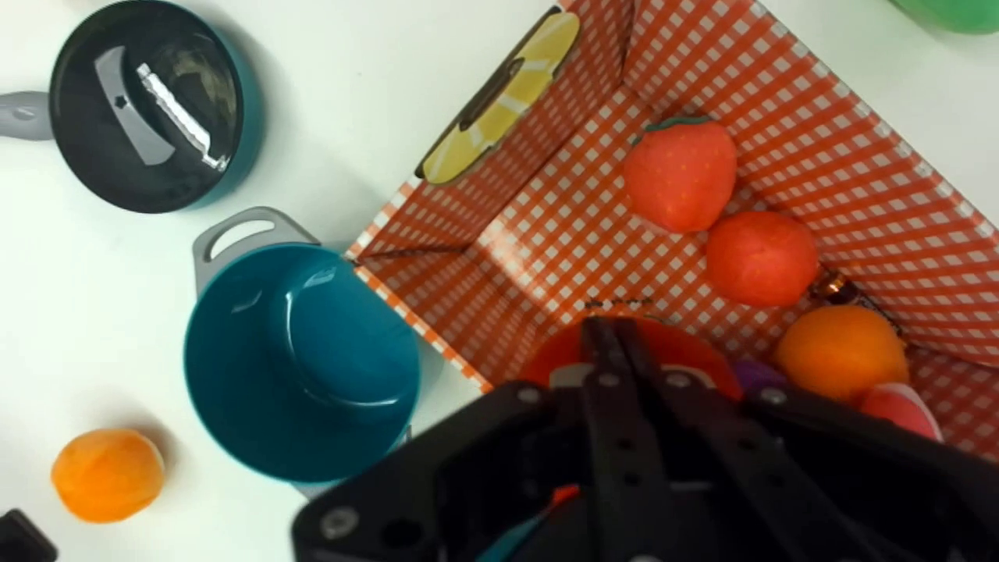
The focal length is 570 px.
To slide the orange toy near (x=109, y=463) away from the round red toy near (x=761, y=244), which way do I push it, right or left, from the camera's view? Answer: left
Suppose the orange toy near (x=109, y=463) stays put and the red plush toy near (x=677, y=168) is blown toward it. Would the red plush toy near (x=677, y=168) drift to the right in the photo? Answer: no
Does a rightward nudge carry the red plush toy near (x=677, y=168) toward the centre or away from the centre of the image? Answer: away from the centre
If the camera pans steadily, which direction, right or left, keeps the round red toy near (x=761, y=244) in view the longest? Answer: right
